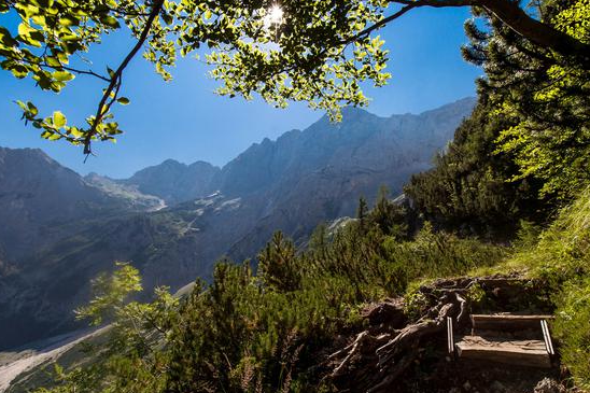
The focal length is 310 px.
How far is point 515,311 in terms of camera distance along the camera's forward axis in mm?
4844

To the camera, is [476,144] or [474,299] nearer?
[474,299]

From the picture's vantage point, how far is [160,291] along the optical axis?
12.2 meters

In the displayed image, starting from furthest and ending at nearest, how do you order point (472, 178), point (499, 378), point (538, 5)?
point (472, 178), point (538, 5), point (499, 378)

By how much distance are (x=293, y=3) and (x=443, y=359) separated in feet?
18.0

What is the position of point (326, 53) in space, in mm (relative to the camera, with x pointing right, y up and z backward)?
(486, 2145, -4711)

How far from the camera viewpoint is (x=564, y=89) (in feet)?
13.5

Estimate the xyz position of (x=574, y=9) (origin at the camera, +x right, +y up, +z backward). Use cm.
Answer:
(444, 296, -488)

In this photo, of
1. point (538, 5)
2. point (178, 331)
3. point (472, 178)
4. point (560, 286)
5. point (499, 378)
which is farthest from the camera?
point (472, 178)

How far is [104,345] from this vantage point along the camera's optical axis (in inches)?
433

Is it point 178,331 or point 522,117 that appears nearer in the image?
point 522,117

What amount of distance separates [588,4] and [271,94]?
15.6ft

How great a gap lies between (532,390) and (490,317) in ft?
3.77

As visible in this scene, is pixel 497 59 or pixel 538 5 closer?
pixel 497 59

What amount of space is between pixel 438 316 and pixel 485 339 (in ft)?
2.33

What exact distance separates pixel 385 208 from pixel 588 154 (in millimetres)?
17015

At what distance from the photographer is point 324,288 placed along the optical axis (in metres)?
6.45

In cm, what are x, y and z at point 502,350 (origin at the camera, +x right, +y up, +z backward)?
(275, -205, -388)

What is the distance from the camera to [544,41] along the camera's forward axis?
3588 millimetres

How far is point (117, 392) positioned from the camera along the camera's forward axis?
4744 millimetres

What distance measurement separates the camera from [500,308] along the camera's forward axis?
16.5 feet

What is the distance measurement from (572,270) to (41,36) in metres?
6.84

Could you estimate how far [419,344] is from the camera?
463 centimetres
